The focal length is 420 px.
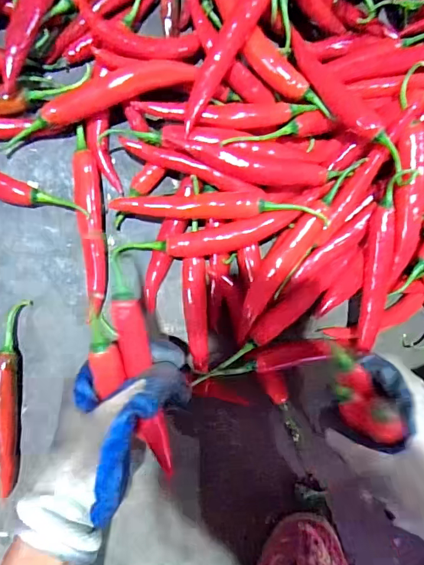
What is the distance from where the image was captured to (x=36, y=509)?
252 mm

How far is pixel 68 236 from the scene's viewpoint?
1.220 feet

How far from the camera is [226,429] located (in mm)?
400

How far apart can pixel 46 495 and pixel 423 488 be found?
23.8 centimetres

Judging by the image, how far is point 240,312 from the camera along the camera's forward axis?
14.33 inches

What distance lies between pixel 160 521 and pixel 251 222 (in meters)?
0.285

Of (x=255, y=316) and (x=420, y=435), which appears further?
(x=255, y=316)

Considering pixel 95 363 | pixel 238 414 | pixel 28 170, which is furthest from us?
pixel 238 414

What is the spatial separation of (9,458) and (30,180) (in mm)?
235

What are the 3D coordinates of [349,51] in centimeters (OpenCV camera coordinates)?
(12.0, -20.2, 36.7)

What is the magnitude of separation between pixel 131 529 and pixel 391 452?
0.245 metres

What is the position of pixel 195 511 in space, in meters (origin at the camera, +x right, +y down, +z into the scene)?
(-0.015, 0.215, 0.394)

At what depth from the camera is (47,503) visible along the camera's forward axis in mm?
254

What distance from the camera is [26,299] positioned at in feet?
1.192

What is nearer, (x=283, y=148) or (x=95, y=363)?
(x=95, y=363)

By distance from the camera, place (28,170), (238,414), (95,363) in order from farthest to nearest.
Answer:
(238,414)
(28,170)
(95,363)

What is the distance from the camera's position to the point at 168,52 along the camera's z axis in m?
0.351

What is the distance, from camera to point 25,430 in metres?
0.369

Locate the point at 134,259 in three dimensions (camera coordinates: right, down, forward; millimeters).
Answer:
(-70, -21, 379)

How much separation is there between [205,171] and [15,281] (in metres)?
0.189

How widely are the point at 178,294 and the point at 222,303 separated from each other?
0.134 ft

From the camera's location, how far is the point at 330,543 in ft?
1.278

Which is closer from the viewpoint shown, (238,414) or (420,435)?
(420,435)
